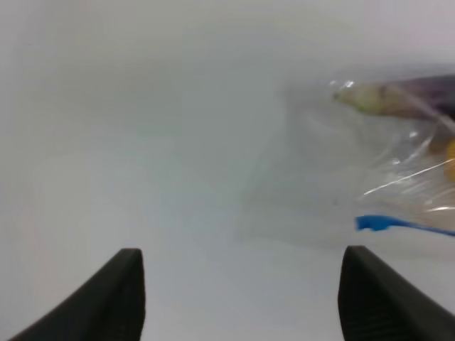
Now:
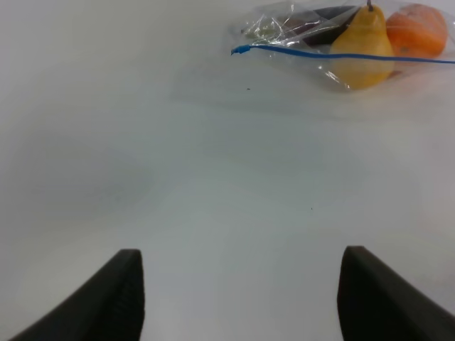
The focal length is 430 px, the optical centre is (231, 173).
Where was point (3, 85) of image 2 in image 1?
[37, 214]
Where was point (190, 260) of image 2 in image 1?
out of view
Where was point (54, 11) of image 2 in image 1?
[99, 73]
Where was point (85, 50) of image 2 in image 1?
[144, 144]
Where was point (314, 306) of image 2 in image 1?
out of view
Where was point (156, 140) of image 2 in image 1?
[247, 316]
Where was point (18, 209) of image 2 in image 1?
out of view
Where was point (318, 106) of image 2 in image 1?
out of view
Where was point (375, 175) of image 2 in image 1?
out of view
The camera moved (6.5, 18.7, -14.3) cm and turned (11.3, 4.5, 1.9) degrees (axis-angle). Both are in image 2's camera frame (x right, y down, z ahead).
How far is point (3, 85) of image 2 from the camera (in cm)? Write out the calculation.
In image 1: (37, 214)
Lens distortion: small
Without the rotation = (37, 214) rotated by (-11.3, -4.5, -1.9) degrees = (-12, 314)
Disparity in y = 314 − 85 = 229 px
Pixels from centre = 314 − 173 = 141 px
Depth = (focal length × move down − pixels from centre × move ahead) / disparity = (430 × 18.7 − 141 × (-14.3)) / 229 = (8041 − (-2016.3)) / 229 = 10057.3 / 229 = 43.9 cm
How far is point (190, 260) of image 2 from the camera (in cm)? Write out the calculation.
In image 1: out of view, so can't triangulate
Depth by eye ≈ 34.2 cm
